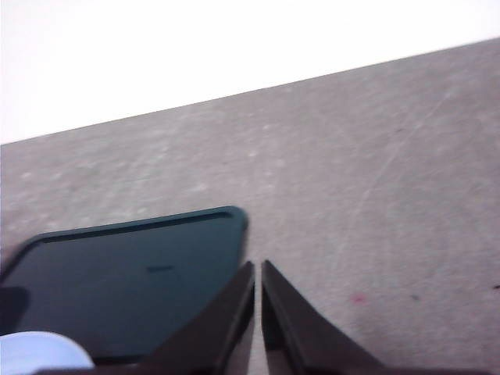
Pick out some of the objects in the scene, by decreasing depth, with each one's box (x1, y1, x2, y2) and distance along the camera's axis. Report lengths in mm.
1. dark green tray: [0, 206, 247, 363]; 305 mm
2. white plate: [0, 331, 94, 375]; 250 mm

